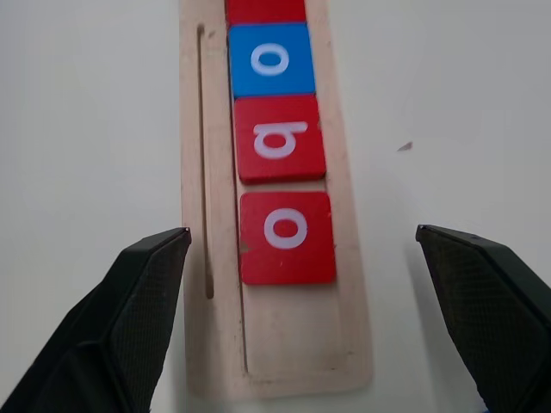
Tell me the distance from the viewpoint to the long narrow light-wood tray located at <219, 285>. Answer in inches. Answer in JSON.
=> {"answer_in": 4.8}
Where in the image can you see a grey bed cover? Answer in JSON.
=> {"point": null}
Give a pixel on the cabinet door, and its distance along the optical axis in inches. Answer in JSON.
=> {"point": null, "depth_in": null}
